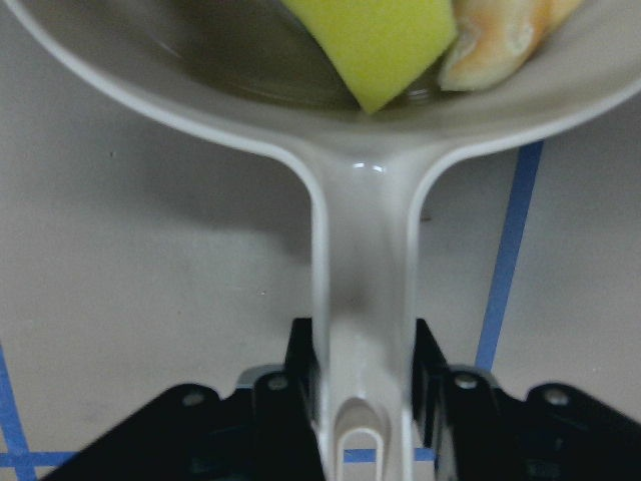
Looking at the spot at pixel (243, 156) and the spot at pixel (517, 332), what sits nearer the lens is the spot at pixel (243, 156).
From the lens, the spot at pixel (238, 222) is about eight inches away.
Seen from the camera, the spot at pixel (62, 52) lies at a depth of five inches.
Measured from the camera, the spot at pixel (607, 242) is nine inches away.
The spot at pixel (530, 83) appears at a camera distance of six inches.
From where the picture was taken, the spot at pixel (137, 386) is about nine inches away.
